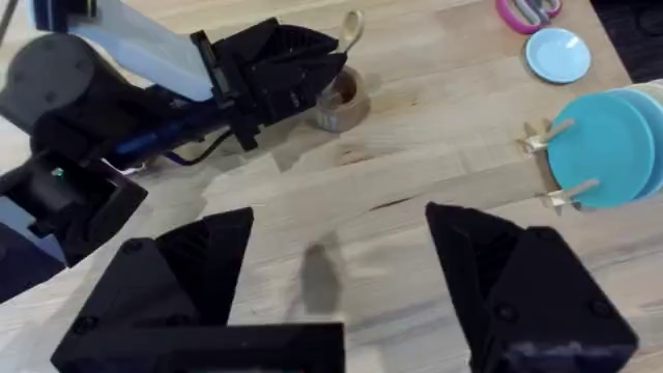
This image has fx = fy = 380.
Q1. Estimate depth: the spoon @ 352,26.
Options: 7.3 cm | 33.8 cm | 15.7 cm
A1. 33.8 cm

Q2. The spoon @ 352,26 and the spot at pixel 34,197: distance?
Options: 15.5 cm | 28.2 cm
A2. 28.2 cm

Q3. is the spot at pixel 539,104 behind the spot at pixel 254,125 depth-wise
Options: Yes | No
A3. Yes

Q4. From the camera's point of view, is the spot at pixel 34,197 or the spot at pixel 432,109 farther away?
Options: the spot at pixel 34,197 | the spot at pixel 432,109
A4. the spot at pixel 432,109

